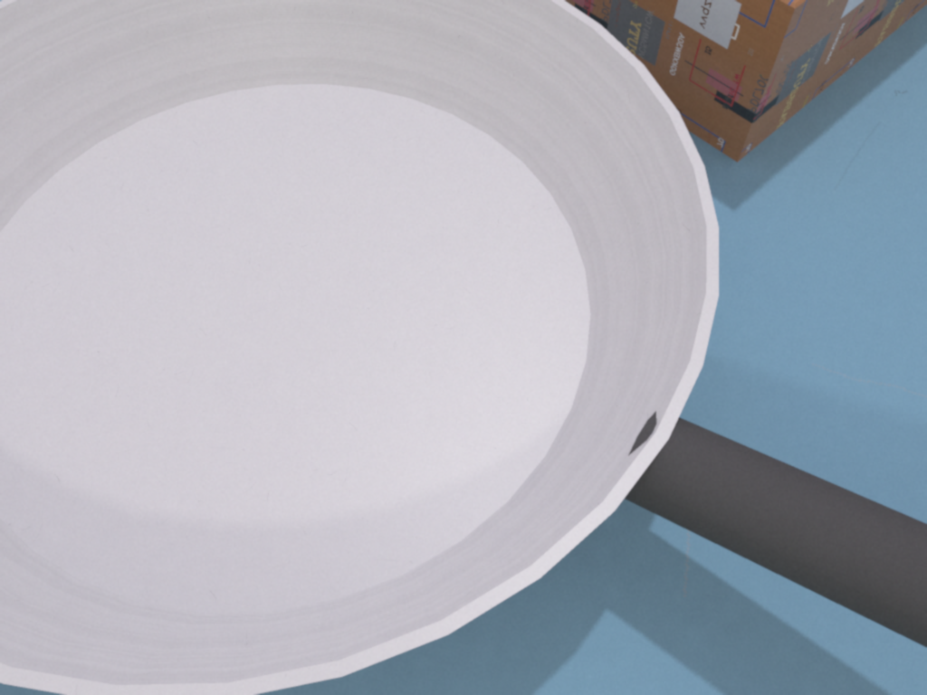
Give the depth of pixel (606, 528) relative to the camera.

The depth is 219 mm.

What is the distance between the camera and pixel (291, 650)?

It's roughly 170 mm from the lens.

Taking 500 mm as the threshold, is pixel (814, 602) beyond it from the camera? Answer yes or no.

No.

delta depth pixel (531, 593) vs pixel (399, 629)?

Around 45 mm, I think.

Pixel (606, 528) is how far from pixel (399, 629)?

approx 73 mm

distance camera pixel (167, 24)

Looks like 286 mm.

What depth would a depth sensor at the camera report for pixel (406, 103)?

The camera is 297 mm from pixel (406, 103).

